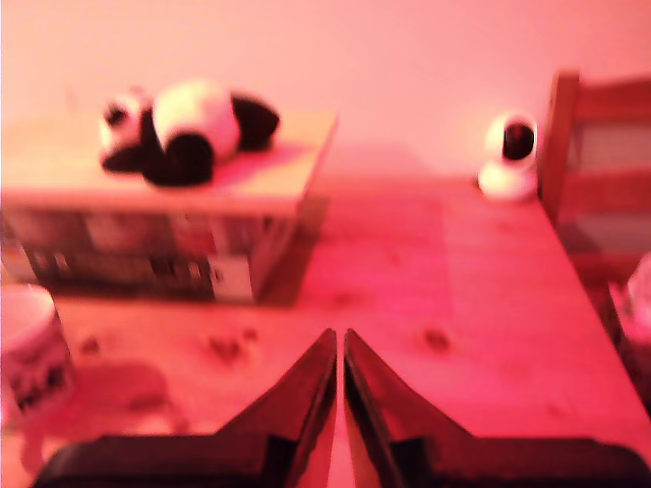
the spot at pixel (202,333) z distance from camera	47 cm
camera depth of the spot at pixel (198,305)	51 cm
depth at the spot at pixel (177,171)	42 cm
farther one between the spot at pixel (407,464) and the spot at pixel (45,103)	the spot at pixel (45,103)
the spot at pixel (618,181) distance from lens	73 cm
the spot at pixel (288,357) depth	44 cm
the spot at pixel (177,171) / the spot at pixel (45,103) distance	61 cm
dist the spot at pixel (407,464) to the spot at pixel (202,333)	44 cm
